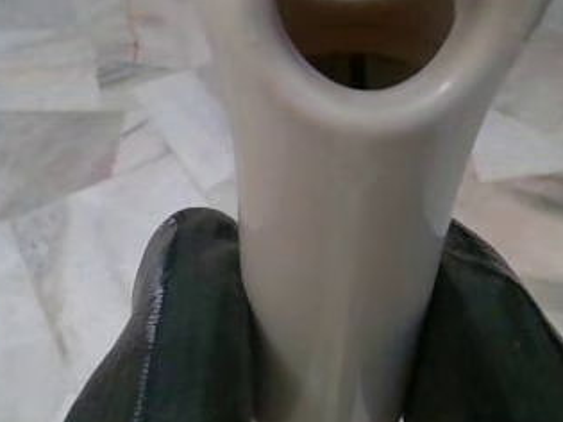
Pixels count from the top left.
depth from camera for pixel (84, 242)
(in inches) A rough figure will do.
44 inches
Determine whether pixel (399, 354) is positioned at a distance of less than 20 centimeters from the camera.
Yep
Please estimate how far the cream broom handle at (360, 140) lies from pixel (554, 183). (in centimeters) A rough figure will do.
118 centimeters
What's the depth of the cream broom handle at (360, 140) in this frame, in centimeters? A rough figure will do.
6 centimeters
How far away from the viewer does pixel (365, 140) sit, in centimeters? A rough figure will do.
6 centimeters
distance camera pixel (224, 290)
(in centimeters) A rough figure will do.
8 centimeters
